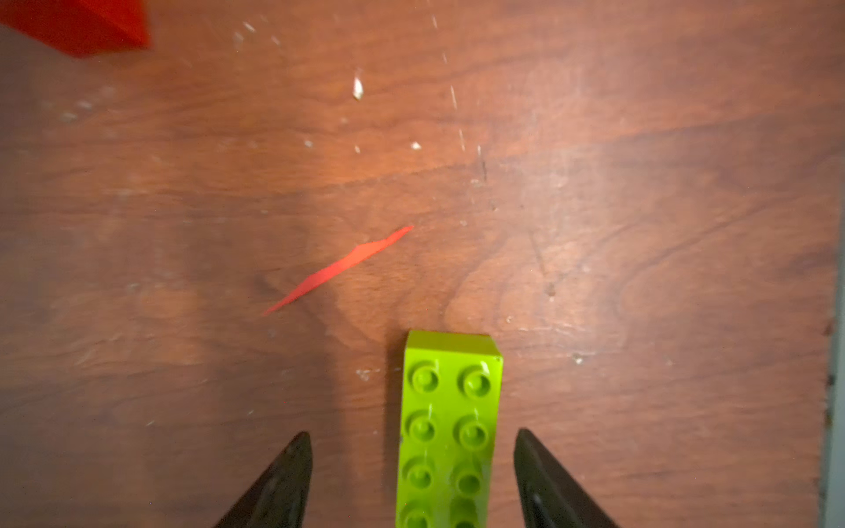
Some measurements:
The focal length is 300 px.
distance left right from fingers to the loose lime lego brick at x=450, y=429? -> Right by 0.011 m
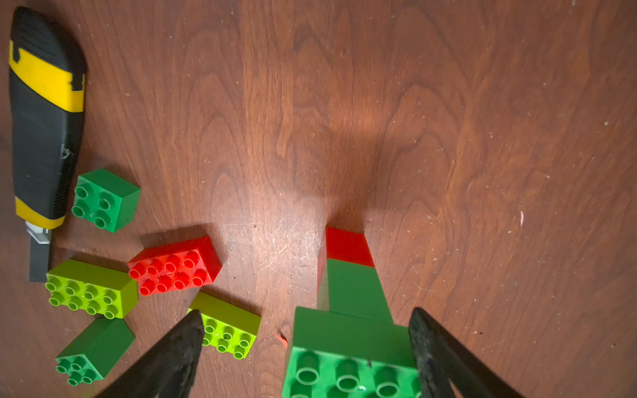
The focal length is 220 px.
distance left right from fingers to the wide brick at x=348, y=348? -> Right by 0.016 m
